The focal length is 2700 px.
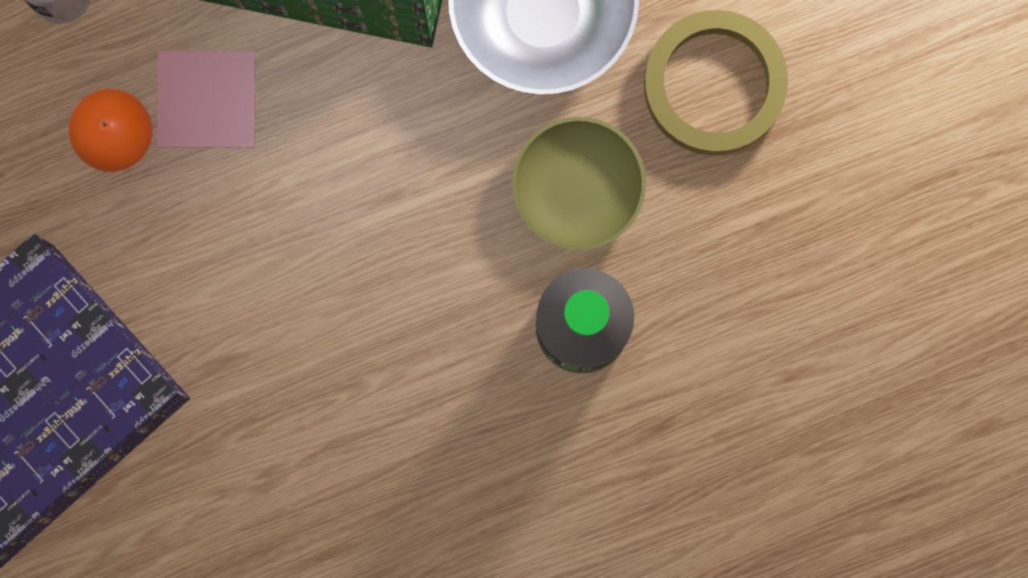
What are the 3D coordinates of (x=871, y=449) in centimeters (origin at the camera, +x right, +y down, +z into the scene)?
(25.7, 11.6, 193.9)

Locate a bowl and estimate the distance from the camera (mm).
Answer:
(578, 183), 1952 mm

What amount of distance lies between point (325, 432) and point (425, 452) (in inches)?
2.88

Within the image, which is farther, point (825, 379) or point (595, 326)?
point (825, 379)

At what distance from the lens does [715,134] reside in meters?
1.935

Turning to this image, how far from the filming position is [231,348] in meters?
1.946

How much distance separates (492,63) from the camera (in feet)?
6.367

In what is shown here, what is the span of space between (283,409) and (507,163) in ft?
0.791

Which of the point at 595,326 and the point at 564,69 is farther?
the point at 564,69

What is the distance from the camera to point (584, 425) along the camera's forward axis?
1941 millimetres

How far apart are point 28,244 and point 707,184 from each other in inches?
19.19

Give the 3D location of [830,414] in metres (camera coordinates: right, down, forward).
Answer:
(0.228, 0.091, 1.942)

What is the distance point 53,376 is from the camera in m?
1.860

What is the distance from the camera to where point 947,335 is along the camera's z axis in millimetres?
1947

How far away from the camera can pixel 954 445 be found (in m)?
1.940

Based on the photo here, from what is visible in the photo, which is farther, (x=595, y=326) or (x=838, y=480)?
(x=838, y=480)

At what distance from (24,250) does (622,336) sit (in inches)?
16.47

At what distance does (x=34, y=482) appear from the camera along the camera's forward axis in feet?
6.081

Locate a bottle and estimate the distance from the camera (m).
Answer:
[584,320], 1.811 m
